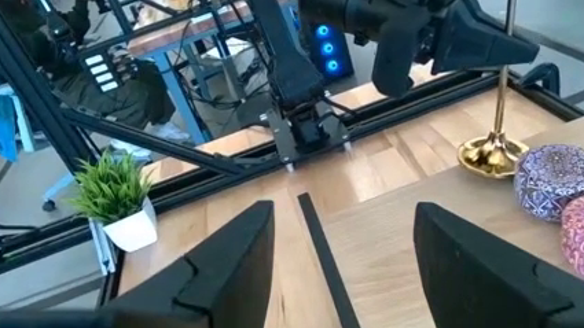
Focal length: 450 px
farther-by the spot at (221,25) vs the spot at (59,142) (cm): 117.2
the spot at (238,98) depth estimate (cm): 256.7
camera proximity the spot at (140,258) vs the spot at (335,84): spot at (140,258)
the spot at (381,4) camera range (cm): 36.3
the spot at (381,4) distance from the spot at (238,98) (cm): 225.1
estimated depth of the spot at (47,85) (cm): 65.7
